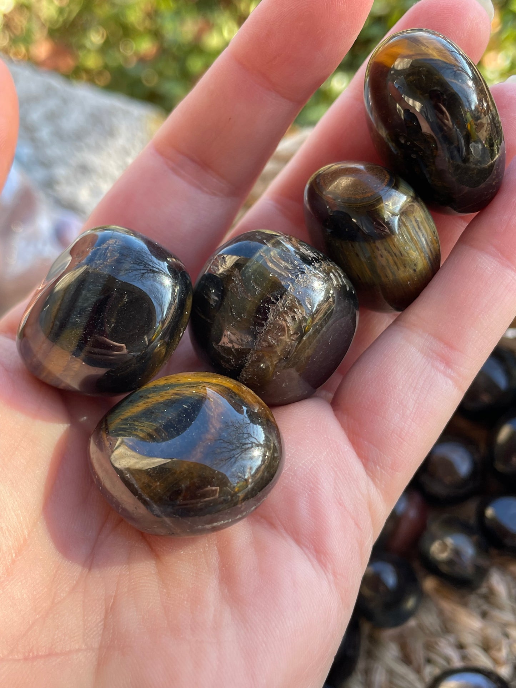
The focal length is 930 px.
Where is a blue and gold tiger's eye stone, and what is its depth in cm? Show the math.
Pixel: (186, 454)
Endpoints: (92, 471), (279, 437)
Apparent size = √((279 − 92)² + (471 − 437)²) = 190 px
Physical size ≈ 2.9 cm
Distance from the camera = focal length × physical size / apparent size = 930 × 2.9 / 190 = 14.2 cm
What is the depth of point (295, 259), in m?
0.154
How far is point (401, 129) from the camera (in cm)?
15.7
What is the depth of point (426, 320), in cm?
15.8
